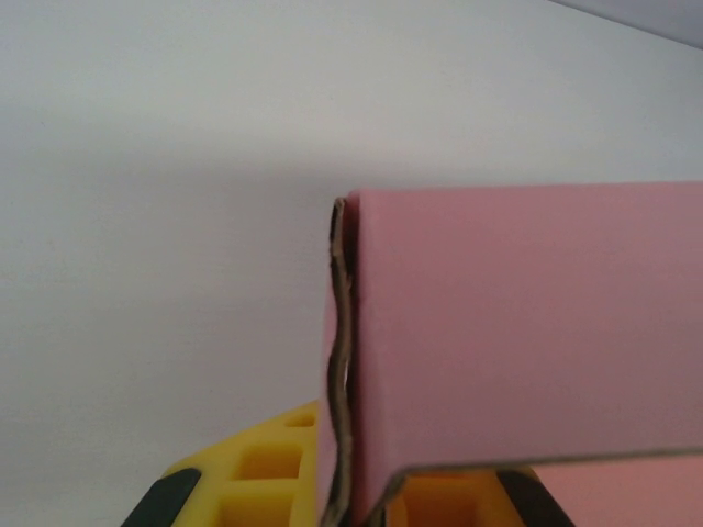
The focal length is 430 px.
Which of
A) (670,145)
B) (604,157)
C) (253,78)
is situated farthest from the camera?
(670,145)

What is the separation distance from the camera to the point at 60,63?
0.242 metres

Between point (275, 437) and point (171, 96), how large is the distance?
0.804 ft

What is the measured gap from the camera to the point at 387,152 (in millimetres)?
298

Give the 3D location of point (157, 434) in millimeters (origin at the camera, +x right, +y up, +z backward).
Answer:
(-81, -73, -183)

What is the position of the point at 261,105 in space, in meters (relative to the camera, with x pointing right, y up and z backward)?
(-0.056, 0.102, -0.278)

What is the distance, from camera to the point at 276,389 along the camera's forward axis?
0.207 meters

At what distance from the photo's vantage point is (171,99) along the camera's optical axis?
257 millimetres

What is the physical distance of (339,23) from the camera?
1.114ft

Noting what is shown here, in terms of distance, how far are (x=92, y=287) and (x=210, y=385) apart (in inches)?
2.82

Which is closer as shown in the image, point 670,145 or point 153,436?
point 153,436

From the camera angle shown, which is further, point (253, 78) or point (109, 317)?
point (253, 78)

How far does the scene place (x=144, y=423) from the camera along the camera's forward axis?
18.3 cm

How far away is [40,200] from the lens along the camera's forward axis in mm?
207

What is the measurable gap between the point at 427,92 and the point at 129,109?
0.709 ft

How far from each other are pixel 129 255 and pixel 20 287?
4.6 cm

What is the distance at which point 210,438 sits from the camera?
189mm
